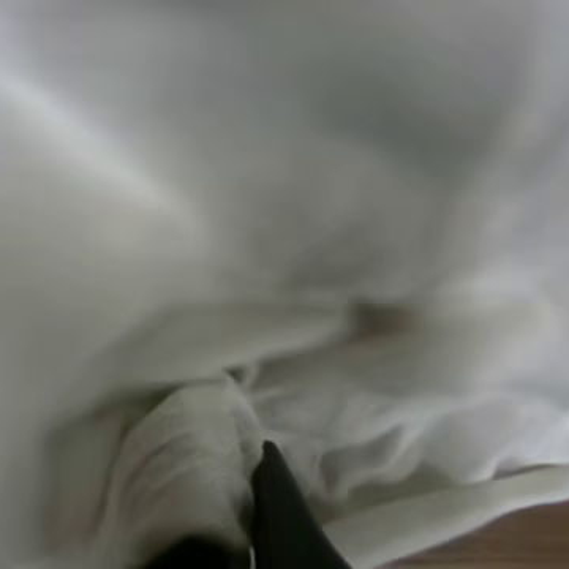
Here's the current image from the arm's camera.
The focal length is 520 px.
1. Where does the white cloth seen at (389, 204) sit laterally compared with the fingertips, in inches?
Just about 1.3 inches right.
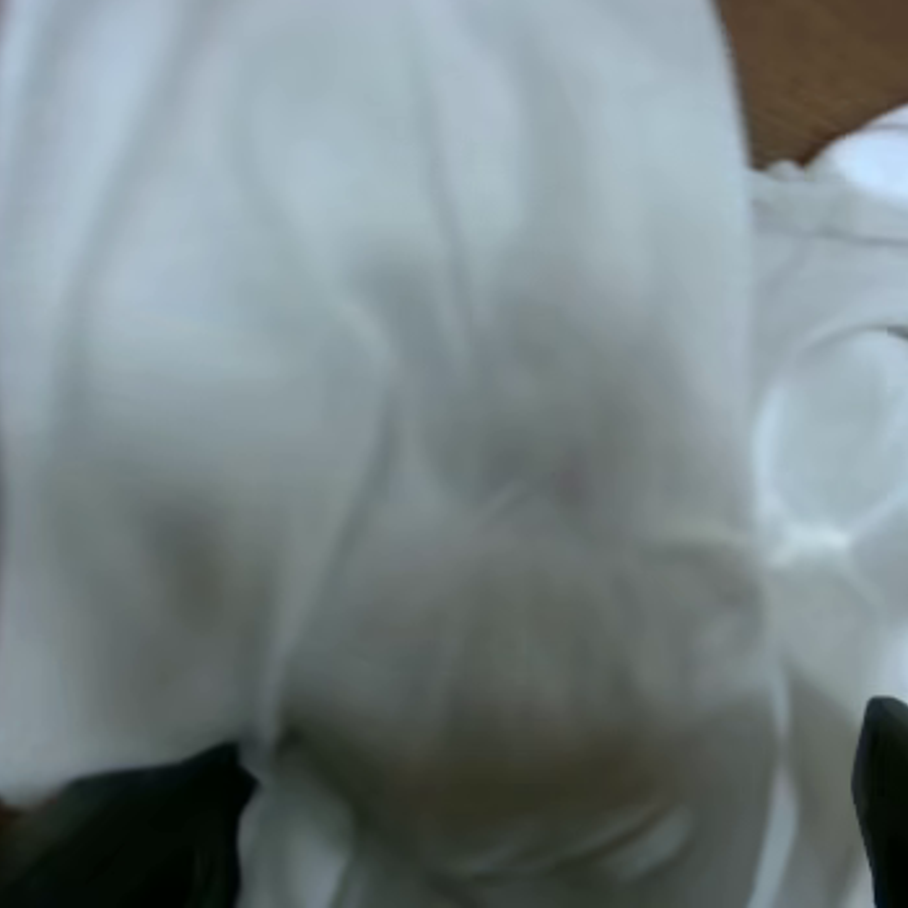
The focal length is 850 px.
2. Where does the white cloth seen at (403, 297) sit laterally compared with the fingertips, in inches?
Just about 0.7 inches left.
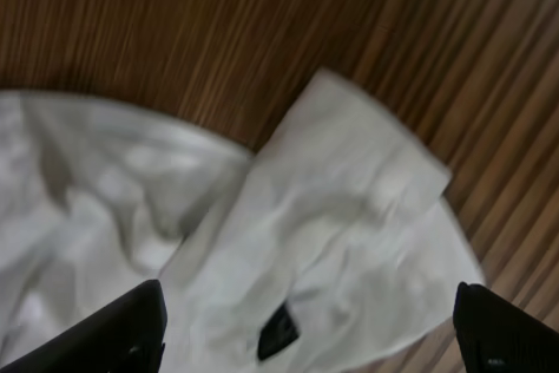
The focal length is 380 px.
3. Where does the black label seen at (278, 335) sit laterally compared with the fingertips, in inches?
Just about 0.5 inches left.
